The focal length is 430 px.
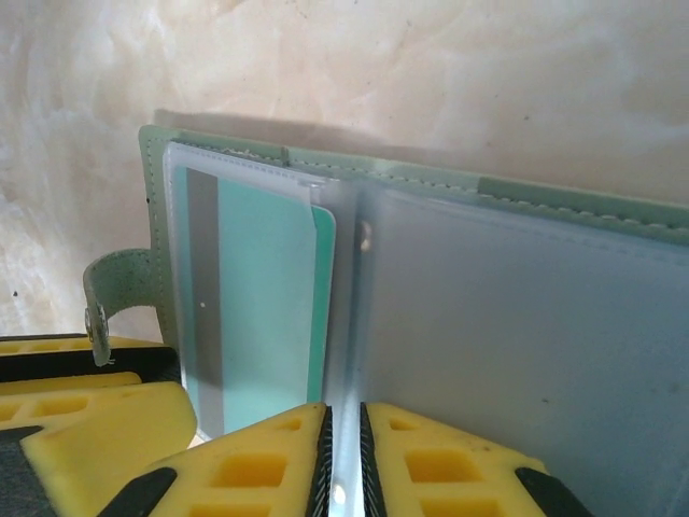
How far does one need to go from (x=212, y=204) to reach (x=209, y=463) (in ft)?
0.227

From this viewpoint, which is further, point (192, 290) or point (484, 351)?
point (192, 290)

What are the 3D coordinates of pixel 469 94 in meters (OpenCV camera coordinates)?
(0.021, -0.029, 0.072)

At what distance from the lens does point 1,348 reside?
0.130 m

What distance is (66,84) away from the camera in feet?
0.516

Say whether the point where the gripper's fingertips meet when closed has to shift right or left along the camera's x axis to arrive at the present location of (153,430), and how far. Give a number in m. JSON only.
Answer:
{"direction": "left", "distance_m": 0.047}

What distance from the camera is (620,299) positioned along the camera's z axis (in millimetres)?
64

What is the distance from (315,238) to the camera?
0.095 metres

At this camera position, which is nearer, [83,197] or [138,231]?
[138,231]

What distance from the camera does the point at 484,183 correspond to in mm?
74

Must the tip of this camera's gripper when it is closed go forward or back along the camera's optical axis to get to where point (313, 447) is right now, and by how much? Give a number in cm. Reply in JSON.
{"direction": "back", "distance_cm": 2.2}

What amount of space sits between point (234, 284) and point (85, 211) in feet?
0.328

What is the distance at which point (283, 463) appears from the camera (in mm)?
69

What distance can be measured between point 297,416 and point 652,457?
60 millimetres

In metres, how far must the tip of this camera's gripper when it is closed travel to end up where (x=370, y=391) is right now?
0.009

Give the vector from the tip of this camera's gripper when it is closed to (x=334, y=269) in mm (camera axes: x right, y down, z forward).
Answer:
(-3, -34, 2)

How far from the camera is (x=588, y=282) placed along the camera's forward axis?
2.60 inches

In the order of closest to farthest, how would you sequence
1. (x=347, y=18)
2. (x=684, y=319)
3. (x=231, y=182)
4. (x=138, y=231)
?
1. (x=684, y=319)
2. (x=347, y=18)
3. (x=231, y=182)
4. (x=138, y=231)

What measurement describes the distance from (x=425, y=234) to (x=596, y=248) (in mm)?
29

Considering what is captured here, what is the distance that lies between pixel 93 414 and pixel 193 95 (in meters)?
0.083

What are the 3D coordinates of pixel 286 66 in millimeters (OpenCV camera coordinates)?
(-13, -44, 94)

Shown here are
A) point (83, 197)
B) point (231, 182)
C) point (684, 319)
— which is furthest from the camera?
point (83, 197)

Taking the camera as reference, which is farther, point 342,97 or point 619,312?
point 342,97

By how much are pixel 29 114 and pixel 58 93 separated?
3.5 cm

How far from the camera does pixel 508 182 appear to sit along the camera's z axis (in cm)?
7.1

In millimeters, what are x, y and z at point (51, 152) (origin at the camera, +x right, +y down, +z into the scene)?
(-126, -47, 180)

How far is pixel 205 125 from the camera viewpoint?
0.377 feet
